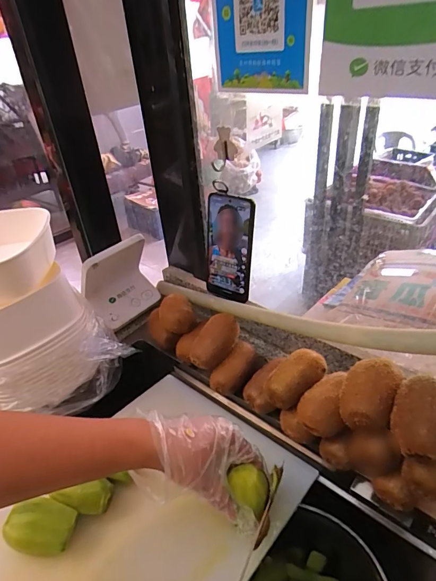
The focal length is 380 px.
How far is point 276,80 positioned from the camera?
41.7 centimetres

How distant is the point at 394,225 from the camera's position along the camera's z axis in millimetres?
1466

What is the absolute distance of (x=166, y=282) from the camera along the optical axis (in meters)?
0.68

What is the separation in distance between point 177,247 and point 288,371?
1.153 ft

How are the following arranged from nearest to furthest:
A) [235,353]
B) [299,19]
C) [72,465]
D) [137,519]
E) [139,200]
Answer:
[72,465] < [299,19] < [137,519] < [235,353] < [139,200]

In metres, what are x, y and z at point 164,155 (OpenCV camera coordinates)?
(-0.085, -0.215, 0.605)

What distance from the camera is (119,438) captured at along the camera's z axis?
0.34 metres

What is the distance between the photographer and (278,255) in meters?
2.35

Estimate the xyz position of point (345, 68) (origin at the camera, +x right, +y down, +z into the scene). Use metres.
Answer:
(0.122, -0.213, 0.362)

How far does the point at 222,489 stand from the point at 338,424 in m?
0.13

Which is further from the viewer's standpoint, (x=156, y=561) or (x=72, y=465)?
(x=156, y=561)

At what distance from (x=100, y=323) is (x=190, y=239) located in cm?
21.7

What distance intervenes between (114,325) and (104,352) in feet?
0.25

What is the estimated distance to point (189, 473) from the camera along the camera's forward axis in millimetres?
353

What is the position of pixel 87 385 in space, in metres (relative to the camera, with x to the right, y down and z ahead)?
(-0.185, 0.135, 0.538)

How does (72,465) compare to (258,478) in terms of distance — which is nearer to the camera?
(72,465)

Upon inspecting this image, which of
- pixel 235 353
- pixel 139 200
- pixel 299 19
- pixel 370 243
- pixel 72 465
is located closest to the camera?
pixel 72 465

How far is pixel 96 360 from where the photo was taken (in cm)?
54.5

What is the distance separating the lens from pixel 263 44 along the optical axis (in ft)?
1.33

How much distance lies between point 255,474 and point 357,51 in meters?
0.41

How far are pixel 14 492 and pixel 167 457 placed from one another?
128 millimetres

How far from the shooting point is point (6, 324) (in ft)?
1.72
